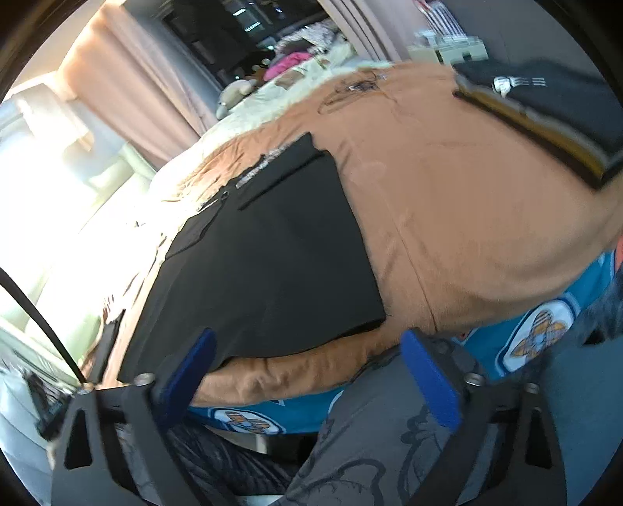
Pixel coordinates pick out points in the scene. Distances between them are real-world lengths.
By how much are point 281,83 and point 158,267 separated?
4.652 ft

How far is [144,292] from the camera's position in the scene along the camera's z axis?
24.88 inches

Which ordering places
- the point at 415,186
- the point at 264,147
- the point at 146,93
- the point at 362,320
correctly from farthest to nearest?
1. the point at 146,93
2. the point at 264,147
3. the point at 415,186
4. the point at 362,320

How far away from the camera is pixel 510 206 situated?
0.17m

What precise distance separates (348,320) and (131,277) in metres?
1.00

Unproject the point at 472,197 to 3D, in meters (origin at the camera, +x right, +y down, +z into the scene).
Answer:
(0.167, -0.058, 0.209)

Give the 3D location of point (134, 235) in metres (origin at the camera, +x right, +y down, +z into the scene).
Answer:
(-0.895, -0.097, 1.003)

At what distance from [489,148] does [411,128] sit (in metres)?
0.16

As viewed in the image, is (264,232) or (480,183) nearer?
(480,183)

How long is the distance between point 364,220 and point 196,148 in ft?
4.35

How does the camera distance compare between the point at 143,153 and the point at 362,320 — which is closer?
the point at 362,320

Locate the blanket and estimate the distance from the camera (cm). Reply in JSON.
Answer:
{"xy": [448, 203], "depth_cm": 22.5}

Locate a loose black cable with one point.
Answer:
(351,87)

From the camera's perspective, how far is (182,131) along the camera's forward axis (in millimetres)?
1625

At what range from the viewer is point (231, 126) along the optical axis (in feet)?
3.84

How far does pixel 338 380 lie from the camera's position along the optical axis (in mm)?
220

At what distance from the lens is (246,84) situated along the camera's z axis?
151.3 cm

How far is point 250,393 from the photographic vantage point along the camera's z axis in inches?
9.74

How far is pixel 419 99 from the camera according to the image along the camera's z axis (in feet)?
1.33
